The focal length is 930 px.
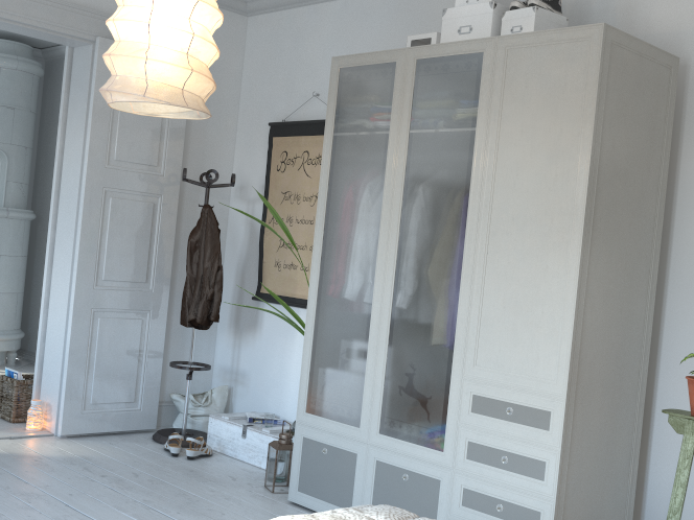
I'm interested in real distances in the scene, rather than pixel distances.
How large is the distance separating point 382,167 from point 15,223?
3103mm

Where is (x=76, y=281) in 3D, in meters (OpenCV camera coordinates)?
(-1.57, 0.12, 5.29)

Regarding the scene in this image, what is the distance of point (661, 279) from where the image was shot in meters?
4.06

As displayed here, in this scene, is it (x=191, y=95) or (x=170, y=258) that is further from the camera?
(x=170, y=258)

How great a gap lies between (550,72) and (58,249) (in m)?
3.19

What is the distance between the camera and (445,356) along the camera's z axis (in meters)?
6.55

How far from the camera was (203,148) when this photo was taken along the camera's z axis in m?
5.97

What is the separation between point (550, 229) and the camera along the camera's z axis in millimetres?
3596

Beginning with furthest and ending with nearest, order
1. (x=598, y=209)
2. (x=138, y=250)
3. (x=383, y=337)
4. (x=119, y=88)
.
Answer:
(x=138, y=250)
(x=383, y=337)
(x=598, y=209)
(x=119, y=88)

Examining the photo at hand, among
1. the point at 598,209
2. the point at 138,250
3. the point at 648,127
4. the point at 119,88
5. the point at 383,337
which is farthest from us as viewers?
the point at 138,250

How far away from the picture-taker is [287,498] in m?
4.57

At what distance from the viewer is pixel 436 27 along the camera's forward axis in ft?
16.5

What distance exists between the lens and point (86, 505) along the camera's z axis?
407 cm

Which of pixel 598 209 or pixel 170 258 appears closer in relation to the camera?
pixel 598 209

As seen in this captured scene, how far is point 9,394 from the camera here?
5.62 metres

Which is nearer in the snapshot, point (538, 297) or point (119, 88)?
point (119, 88)

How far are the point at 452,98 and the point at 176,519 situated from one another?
3.68 m

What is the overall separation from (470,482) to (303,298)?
205cm

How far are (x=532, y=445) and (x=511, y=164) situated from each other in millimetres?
1098

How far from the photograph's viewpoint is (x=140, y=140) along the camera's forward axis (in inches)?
218

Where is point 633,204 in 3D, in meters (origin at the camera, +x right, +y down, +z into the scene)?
(1.13, -0.22, 3.76)

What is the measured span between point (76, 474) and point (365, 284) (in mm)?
2740

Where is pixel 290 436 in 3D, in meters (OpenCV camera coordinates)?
(-0.29, 0.90, 4.68)
